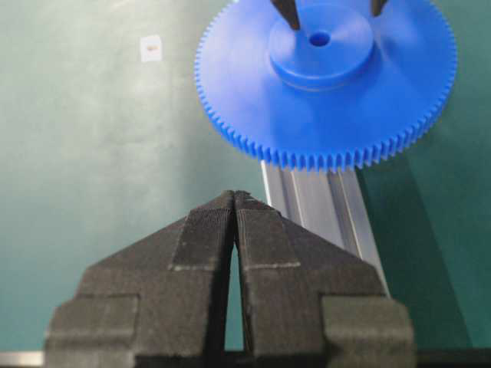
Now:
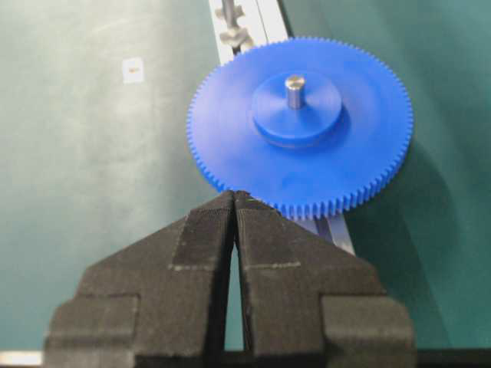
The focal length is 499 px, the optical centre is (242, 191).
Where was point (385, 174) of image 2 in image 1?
moved
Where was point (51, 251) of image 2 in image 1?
[64, 232]
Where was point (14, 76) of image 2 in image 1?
[29, 51]
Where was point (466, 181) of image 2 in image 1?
out of view
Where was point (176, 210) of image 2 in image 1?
[192, 194]
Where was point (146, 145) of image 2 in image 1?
[163, 126]
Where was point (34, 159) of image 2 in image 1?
[49, 137]
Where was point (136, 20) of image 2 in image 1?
out of view
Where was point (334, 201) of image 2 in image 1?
moved
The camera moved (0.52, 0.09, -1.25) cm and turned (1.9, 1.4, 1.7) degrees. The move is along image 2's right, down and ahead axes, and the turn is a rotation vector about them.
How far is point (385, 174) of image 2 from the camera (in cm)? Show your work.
Match in image 1: it moved, so can't triangulate
Depth ≈ 29.8 cm
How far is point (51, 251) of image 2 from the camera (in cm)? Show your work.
Match in image 1: (64, 232)
Lens distortion: small
Corrected for the turn = (64, 232) rotated by (-1.9, -1.4, -1.7) degrees = (51, 255)
Parallax in y = 255 - 251 = 4 px, too small to triangulate
Depth ≈ 35.9 cm
